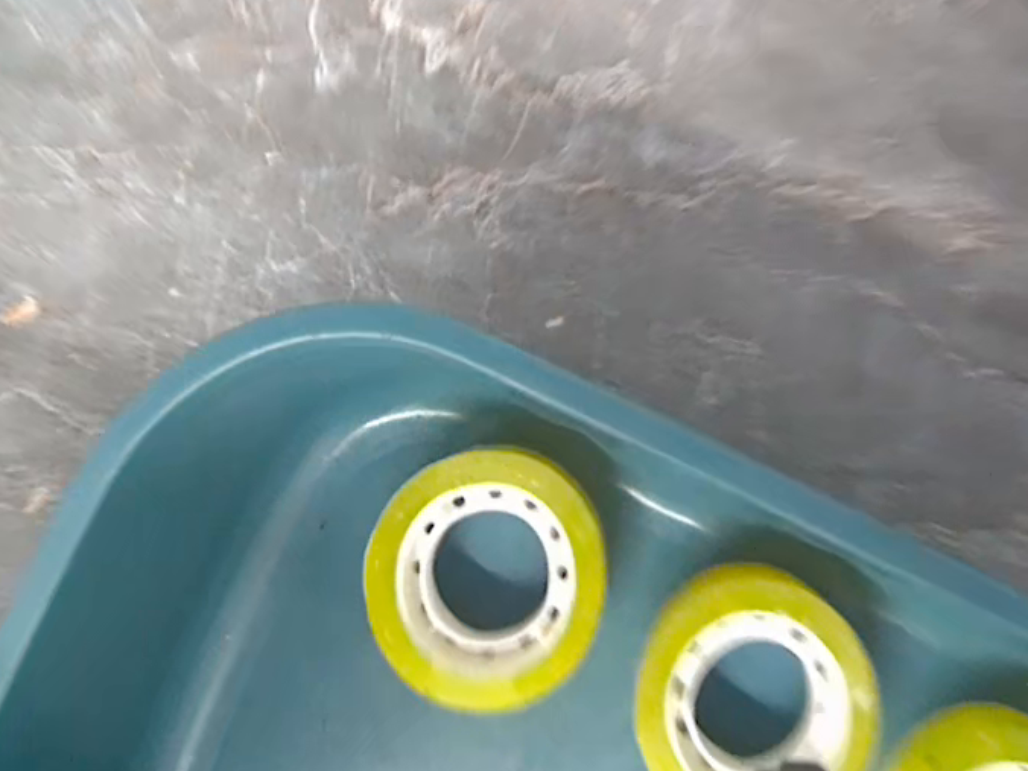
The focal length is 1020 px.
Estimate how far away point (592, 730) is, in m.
0.219
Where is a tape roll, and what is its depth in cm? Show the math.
Pixel: (473, 669)
Edge pixels: (365, 580), (606, 580)
Span in the image = 606 - 365 = 241 px
True span: about 4.8 cm
Depth = focal length * true span / span in the image = 1020 * 4.8 / 241 = 20.3 cm
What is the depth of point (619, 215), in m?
0.233
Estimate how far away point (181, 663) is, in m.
0.217
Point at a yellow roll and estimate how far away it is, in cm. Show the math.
Pixel: (736, 606)
Edge pixels: (640, 748), (860, 644)
Span in the image = sqrt((860 - 640)^2 + (748 - 644)^2) = 243 px
True span: about 4.8 cm
Depth = focal length * true span / span in the image = 1020 * 4.8 / 243 = 20.1 cm
